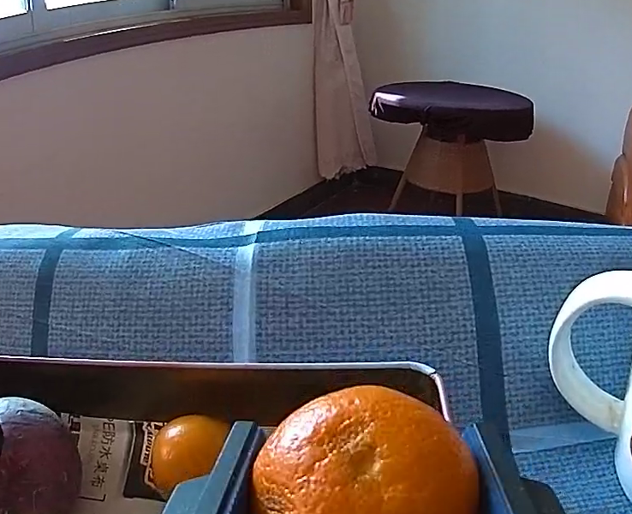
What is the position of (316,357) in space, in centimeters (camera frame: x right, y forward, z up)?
(0.0, 21.9, -4.2)

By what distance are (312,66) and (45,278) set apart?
212.2 cm

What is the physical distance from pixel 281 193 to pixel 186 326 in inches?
78.85

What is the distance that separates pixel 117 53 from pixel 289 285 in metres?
1.414

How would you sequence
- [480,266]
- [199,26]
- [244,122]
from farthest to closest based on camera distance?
[244,122] > [199,26] > [480,266]

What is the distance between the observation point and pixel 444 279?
0.743ft

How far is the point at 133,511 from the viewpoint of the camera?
17.5 centimetres

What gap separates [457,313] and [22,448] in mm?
180

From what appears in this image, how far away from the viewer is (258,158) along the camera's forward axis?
80.22 inches

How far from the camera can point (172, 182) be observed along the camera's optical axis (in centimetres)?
169.1

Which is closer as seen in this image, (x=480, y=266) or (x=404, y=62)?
(x=480, y=266)

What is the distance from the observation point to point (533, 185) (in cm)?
222.1

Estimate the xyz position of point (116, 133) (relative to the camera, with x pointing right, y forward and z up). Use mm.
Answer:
(-589, 1450, 370)

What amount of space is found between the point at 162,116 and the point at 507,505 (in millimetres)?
1669

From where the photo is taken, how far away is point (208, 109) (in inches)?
68.97

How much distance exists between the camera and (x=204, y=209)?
1.849 meters

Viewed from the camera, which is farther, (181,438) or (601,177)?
(601,177)

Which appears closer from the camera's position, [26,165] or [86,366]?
[86,366]

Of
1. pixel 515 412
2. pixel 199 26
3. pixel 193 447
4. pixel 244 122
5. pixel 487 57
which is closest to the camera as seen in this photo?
pixel 193 447

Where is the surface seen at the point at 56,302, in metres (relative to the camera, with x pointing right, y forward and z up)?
(-0.128, 0.236, -0.020)

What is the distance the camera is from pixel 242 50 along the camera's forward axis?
1.817 meters

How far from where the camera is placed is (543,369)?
20.9 cm

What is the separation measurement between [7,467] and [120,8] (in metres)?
1.587
